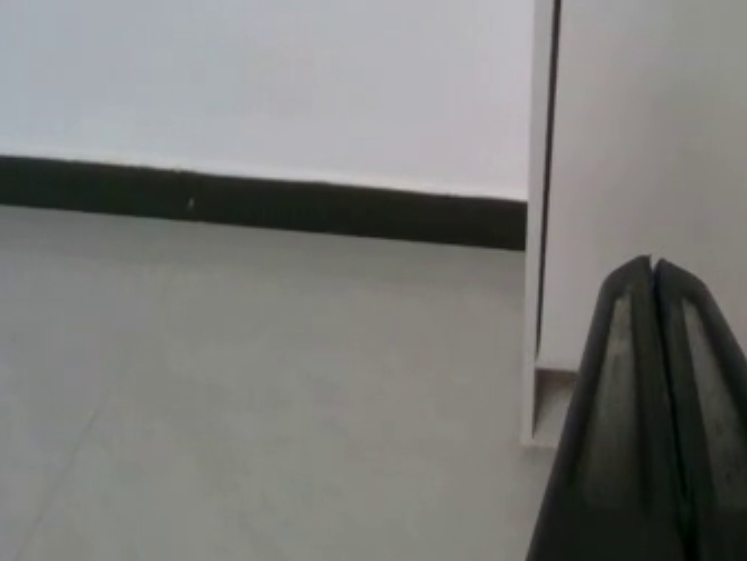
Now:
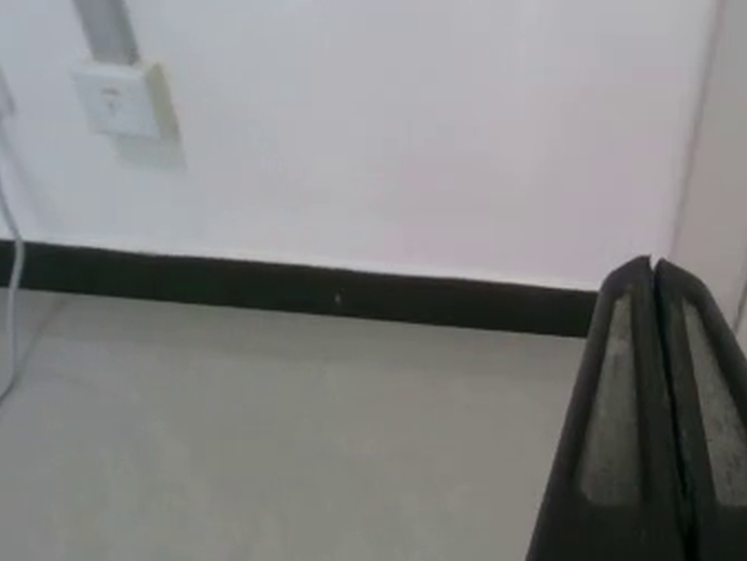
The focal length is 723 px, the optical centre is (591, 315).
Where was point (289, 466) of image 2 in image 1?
[117, 386]
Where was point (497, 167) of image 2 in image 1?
[331, 55]
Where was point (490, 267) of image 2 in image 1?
[345, 169]
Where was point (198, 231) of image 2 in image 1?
[16, 128]
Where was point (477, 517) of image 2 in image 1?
[313, 442]
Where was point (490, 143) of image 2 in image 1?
[317, 27]
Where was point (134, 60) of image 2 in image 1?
out of view
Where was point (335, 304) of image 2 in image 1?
[183, 209]
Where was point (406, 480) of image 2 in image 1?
[242, 401]
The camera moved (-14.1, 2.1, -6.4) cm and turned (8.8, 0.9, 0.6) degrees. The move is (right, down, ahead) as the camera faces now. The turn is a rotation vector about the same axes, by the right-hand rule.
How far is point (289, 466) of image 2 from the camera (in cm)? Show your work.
Match in image 1: (117, 386)
Lens distortion: small
With the camera's turn undone = (117, 386) rotated by (-8.8, -0.9, -0.6) degrees = (88, 507)
Parallax in x = 88 - 289 = -201 px
Pixels from centre = 88 - 591 = -503 px
Depth = (focal length * move right - pixels from centre * move ahead) / parallax = (723 * (-14.1) - (-503) * (-6.4)) / (-201) = (-10194.3 - 3219.2) / (-201) = -13413.5 / (-201) = 66.7 cm
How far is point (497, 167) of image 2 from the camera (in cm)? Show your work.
Match in image 1: (331, 55)
Lens distortion: small
With the camera's turn undone = (331, 55) rotated by (-8.8, -0.9, -0.6) degrees = (327, 176)
Parallax in x = 327 - 497 = -170 px
Pixels from centre = 327 - 591 = -264 px
Depth = (focal length * move right - pixels from centre * move ahead) / parallax = (723 * (-14.1) - (-264) * (-6.4)) / (-170) = (-10194.3 - 1689.6) / (-170) = -11883.9 / (-170) = 69.9 cm
